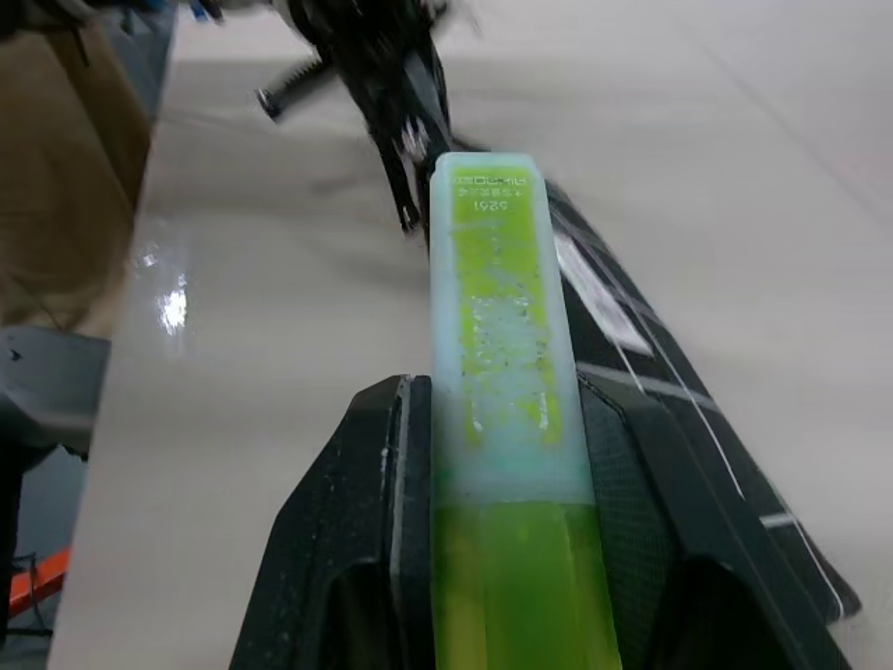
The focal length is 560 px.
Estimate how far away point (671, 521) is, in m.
0.059
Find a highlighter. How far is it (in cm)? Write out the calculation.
Location: (491, 335)
Edges: (433, 414), (581, 409)
Span in pixels = sqrt((581 - 433)^2 + (414 - 409)^2) = 148 px
Physical span: about 2.4 cm
Depth = focal length * physical span / span in pixels = 560 * 2.4 / 148 = 9.1 cm
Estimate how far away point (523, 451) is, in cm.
8.3
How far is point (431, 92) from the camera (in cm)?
21.5
